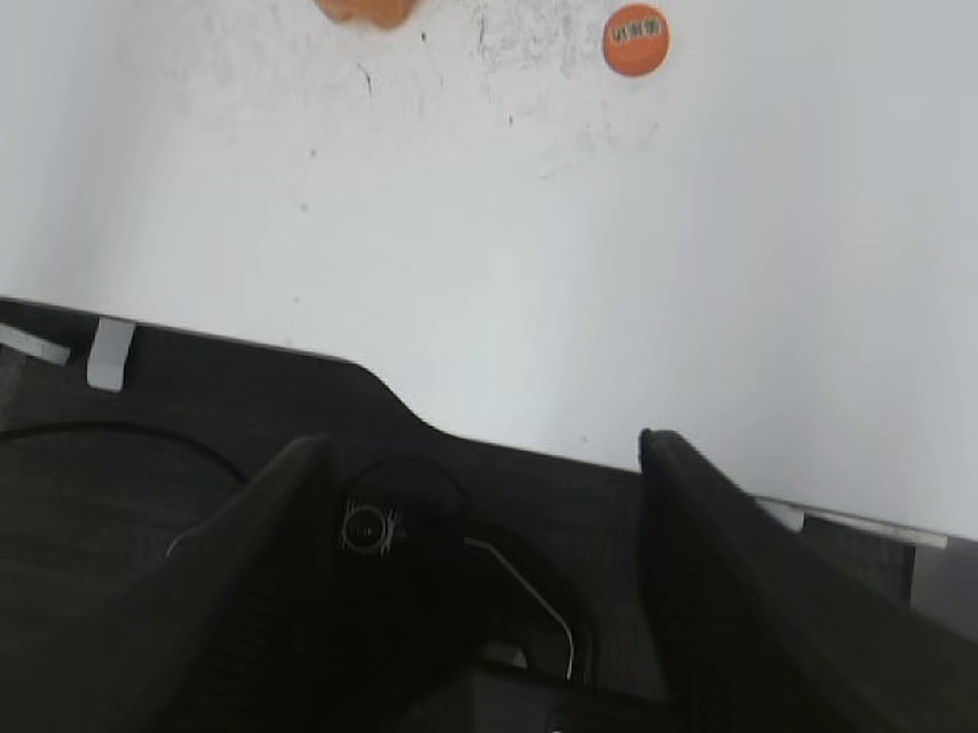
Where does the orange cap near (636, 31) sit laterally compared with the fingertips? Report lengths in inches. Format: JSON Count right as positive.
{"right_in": 2.8}
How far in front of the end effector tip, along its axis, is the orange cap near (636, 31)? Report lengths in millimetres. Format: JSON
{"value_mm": 255}
